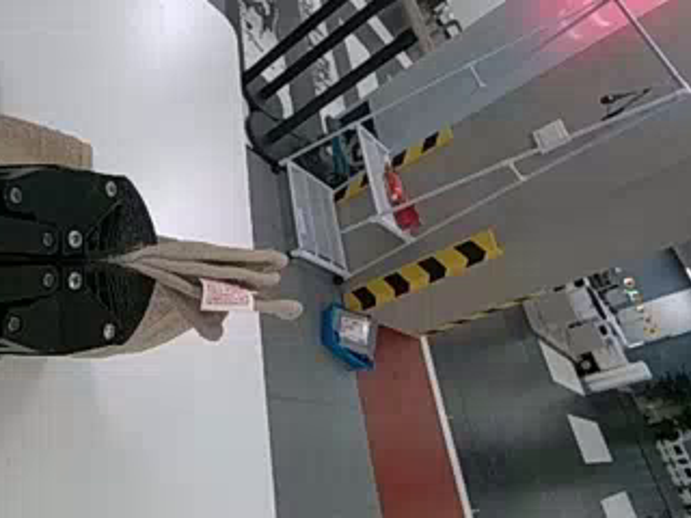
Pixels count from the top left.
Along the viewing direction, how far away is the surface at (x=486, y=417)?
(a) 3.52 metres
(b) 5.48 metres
(a) 3.52 metres
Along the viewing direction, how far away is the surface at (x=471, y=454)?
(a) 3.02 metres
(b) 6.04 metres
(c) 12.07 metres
(a) 3.02 metres
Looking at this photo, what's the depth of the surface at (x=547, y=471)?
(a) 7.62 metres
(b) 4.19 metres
(b) 4.19 metres
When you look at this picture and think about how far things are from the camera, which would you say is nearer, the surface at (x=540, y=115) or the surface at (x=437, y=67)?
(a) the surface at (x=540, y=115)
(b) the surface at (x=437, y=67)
(a) the surface at (x=540, y=115)
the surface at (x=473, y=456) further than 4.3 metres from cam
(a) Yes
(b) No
(b) No
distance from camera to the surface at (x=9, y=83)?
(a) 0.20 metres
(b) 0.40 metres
(b) 0.40 metres
